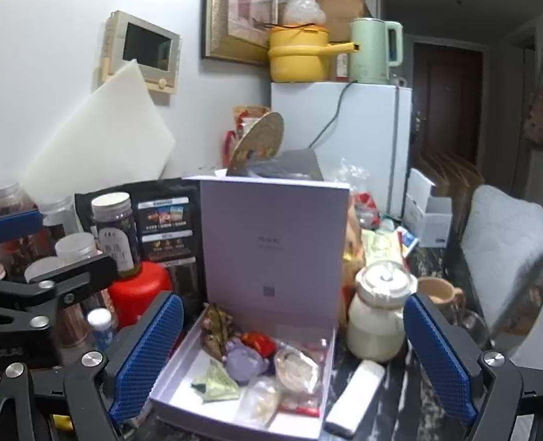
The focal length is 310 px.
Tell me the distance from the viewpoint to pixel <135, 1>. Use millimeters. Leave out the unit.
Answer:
506
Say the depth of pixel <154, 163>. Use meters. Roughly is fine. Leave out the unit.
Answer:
0.65
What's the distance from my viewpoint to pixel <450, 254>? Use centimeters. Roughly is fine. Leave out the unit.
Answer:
76
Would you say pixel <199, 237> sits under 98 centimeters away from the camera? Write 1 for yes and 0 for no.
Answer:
1
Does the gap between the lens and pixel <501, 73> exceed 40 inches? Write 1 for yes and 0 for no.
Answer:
1
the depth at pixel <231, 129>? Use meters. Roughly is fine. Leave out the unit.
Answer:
1.01
